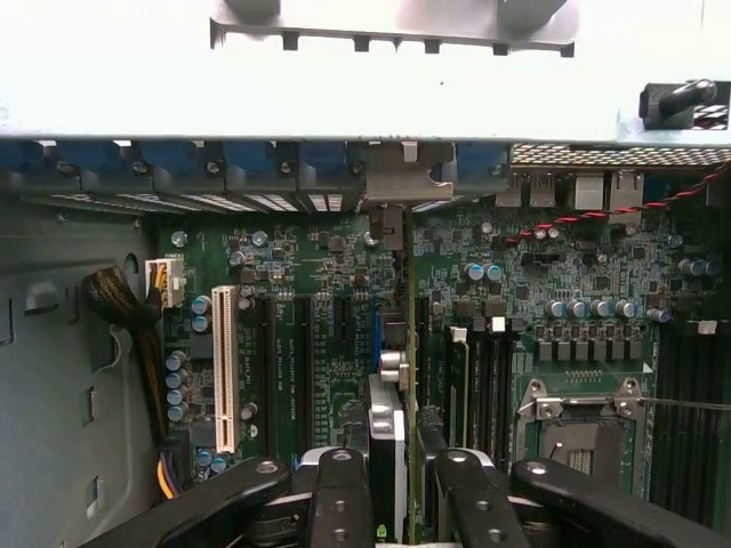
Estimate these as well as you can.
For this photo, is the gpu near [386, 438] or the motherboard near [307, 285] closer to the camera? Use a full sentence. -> Weighing the gpu near [386, 438] against the motherboard near [307, 285] for camera distance, the nearer is the gpu.
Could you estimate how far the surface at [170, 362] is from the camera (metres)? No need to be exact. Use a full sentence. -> Looking through the camera, the surface at [170, 362] is about 0.23 metres away.
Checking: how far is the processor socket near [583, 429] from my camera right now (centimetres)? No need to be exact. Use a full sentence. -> The z-distance from the camera to the processor socket near [583, 429] is 25 centimetres.
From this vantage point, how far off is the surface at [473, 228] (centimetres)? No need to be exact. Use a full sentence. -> The depth of the surface at [473, 228] is 24 centimetres.
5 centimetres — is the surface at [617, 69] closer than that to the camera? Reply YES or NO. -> NO
